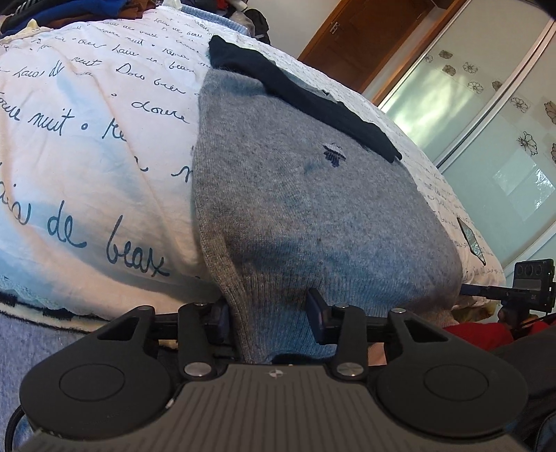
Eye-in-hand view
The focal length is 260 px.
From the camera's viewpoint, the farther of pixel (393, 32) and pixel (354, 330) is pixel (393, 32).
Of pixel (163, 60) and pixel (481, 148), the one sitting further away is pixel (481, 148).
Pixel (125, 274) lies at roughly 108 mm from the camera.
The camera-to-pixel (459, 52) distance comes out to 1056 mm.
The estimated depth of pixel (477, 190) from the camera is 980 mm.
